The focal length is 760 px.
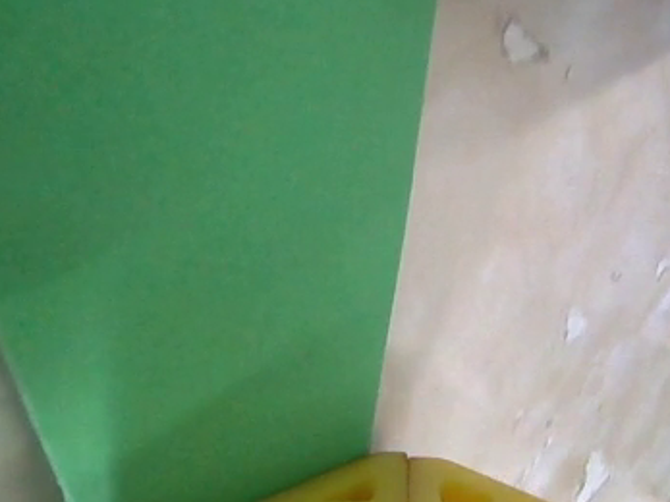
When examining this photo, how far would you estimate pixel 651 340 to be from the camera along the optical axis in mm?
161

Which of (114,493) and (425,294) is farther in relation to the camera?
(425,294)

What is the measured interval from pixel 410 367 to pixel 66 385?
0.05 meters

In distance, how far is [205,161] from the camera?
0.212 ft

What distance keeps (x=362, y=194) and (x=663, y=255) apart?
10.0 cm

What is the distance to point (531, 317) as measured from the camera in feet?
0.39

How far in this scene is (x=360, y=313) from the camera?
0.08 m

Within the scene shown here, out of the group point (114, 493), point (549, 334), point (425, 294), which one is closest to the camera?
point (114, 493)

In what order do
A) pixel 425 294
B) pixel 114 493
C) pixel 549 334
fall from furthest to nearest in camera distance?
pixel 549 334
pixel 425 294
pixel 114 493

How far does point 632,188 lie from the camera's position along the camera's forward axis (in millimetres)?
134

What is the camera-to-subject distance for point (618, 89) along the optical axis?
12.1 cm

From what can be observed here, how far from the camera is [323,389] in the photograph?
3.27 inches

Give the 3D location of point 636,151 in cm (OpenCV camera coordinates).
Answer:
(5.4, -1.8, 13.1)

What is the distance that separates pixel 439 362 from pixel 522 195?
0.087ft

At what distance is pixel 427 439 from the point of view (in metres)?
0.10

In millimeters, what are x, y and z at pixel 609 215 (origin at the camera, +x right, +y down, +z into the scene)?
(48, -6, 129)

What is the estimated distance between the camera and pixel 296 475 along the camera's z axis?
84mm

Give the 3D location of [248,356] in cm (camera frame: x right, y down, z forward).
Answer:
(-0.8, 1.0, 7.4)

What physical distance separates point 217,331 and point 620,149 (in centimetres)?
8.5

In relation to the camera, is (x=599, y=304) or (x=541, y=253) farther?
(x=599, y=304)

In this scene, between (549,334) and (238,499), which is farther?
(549,334)

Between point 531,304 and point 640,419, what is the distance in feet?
0.23
